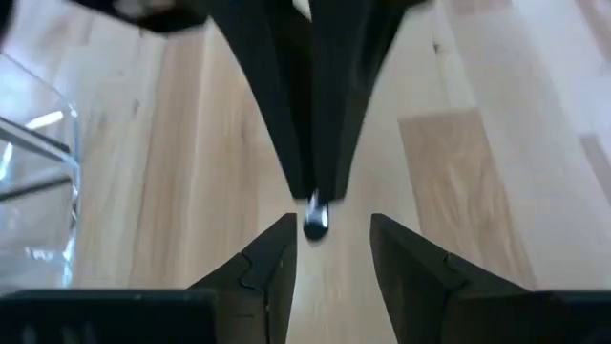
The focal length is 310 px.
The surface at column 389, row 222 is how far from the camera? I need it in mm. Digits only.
98

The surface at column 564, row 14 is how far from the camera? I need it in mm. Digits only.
198

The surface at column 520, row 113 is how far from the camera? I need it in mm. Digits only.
178

